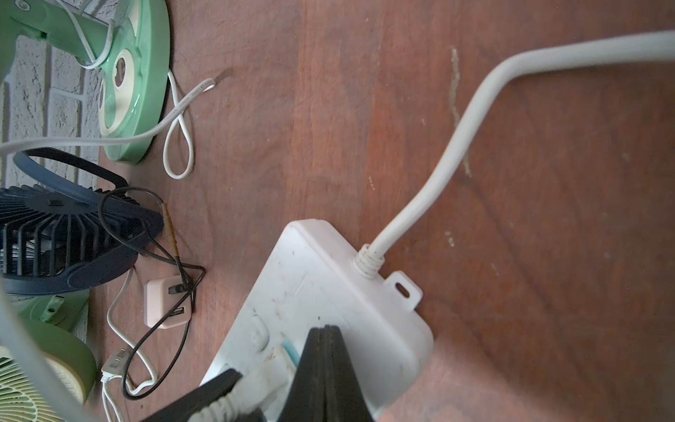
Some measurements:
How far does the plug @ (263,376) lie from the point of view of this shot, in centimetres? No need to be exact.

10cm

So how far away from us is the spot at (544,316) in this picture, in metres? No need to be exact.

0.08m

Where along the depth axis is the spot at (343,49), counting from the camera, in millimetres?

134mm

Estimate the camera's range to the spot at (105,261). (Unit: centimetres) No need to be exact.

25cm

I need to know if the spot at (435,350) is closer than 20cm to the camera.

yes

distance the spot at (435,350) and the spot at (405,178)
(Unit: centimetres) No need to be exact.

7cm

